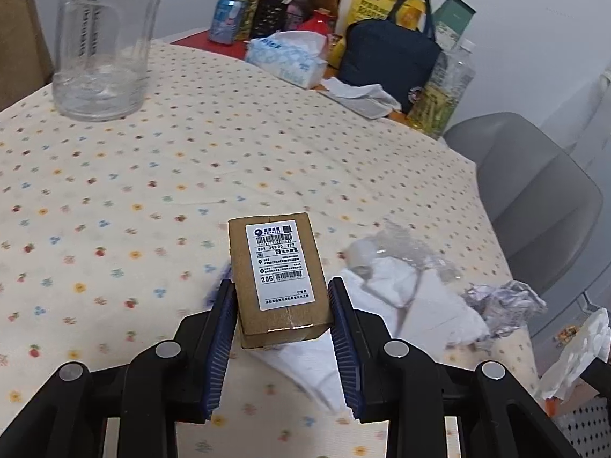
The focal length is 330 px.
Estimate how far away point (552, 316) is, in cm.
85.2
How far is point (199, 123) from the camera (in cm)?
37.9
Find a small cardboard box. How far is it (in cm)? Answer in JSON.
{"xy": [281, 291], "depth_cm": 11.2}
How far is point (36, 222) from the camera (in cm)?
20.1
